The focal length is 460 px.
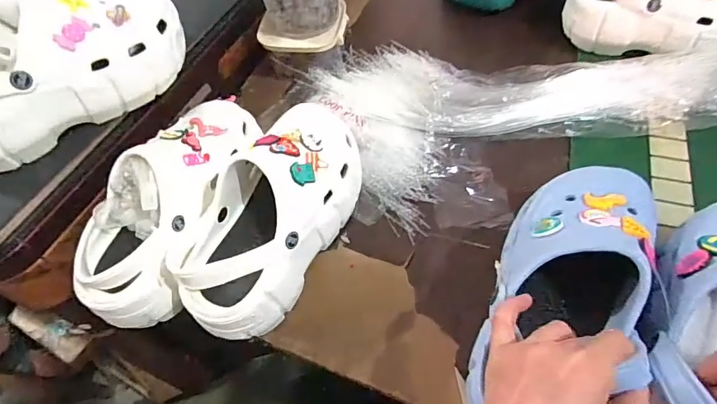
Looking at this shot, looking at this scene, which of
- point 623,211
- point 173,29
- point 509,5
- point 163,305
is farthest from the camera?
point 509,5

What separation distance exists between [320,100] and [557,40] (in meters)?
0.345

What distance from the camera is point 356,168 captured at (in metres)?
0.482

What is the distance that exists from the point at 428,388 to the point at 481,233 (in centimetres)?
16.7

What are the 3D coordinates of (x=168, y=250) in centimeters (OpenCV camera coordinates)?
(-17.4, 4.4, 41.6)

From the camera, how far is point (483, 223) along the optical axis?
48.4cm

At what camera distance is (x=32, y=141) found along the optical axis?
41.2cm

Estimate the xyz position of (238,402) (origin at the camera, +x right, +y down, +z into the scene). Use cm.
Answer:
(-19.0, 31.6, 72.0)

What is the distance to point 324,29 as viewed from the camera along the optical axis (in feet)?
1.916

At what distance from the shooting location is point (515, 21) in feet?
2.183

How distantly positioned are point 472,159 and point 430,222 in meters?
0.100

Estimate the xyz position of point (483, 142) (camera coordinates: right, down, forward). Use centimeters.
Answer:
(14.5, -6.9, 52.9)

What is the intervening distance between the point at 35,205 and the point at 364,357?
0.334 meters

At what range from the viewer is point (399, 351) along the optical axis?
418mm

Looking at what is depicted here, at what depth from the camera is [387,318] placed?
1.426 ft

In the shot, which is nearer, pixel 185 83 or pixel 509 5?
pixel 185 83

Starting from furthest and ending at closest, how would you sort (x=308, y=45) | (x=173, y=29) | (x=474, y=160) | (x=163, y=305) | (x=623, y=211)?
(x=308, y=45)
(x=474, y=160)
(x=173, y=29)
(x=163, y=305)
(x=623, y=211)

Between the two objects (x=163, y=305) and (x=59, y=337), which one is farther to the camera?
(x=59, y=337)

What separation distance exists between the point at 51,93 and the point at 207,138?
0.446ft

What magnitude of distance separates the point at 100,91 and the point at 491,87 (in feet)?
1.344

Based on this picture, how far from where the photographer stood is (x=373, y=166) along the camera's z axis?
20.42 inches

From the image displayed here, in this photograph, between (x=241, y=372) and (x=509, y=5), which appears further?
(x=241, y=372)

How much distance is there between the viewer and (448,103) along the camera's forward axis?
0.521 meters
